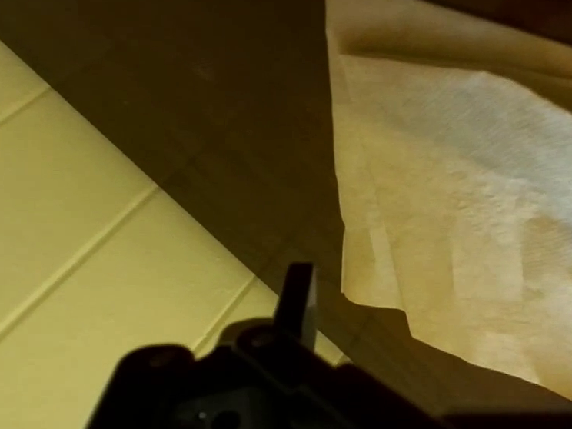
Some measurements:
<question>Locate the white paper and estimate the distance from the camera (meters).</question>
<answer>484,189, 0.176 m</answer>
